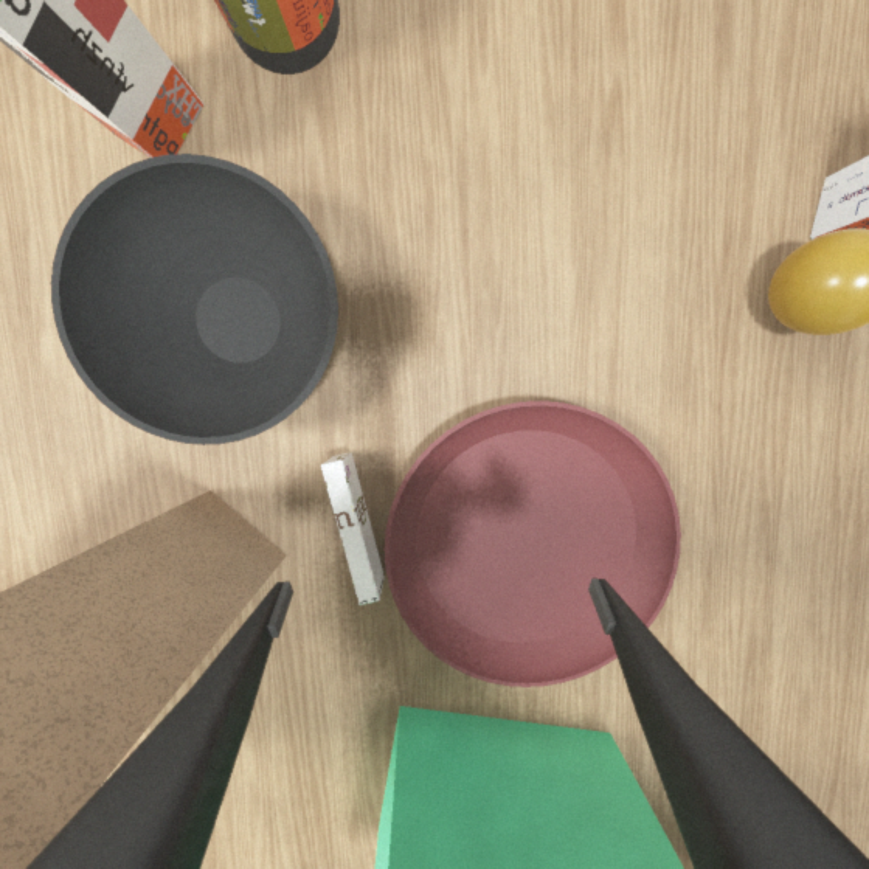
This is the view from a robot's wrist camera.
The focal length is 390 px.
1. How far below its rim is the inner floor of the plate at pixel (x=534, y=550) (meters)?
0.017
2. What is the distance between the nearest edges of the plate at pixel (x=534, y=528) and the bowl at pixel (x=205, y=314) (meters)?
0.072
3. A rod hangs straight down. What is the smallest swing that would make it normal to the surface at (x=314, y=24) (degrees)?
90
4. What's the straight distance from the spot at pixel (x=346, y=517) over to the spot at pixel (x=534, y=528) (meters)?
0.123
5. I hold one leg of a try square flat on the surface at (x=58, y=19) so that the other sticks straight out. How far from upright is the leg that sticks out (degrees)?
90
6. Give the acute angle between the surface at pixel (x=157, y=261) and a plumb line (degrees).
48
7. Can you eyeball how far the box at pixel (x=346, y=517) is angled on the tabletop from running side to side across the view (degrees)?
77
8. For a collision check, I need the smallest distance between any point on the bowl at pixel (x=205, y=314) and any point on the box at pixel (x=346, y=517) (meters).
0.035
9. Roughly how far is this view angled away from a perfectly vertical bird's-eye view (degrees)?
7
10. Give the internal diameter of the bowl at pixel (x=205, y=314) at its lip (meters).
0.134
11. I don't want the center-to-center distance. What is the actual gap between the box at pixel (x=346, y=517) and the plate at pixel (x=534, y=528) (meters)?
0.006
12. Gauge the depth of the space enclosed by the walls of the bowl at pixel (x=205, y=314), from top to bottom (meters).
0.045
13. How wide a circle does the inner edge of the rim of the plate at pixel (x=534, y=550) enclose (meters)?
0.182
